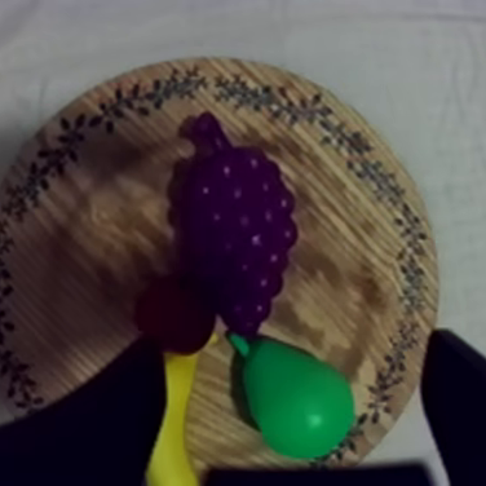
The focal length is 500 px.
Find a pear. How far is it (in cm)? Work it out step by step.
Position in the image: (295, 400)
Edges: (246, 404), (347, 381)
Apparent size = √((347 - 246)² + (404 - 381)²) = 104 px
Physical size ≈ 6.6 cm
Distance from the camera = focal length × physical size / apparent size = 500 × 6.6 / 104 = 31.7 cm
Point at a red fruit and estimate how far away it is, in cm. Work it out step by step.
Position in the image: (175, 317)
Edges: (143, 292), (203, 343)
Apparent size = √((203 - 143)² + (343 - 292)²) = 79 px
Physical size ≈ 4.8 cm
Distance from the camera = focal length × physical size / apparent size = 500 × 4.8 / 79 = 30.4 cm
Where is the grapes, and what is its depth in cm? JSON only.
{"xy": [235, 233], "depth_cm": 28.5}
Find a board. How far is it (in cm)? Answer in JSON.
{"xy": [82, 220], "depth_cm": 30.8}
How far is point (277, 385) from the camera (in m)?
0.302
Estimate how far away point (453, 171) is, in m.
0.377
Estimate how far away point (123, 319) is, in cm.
32.0
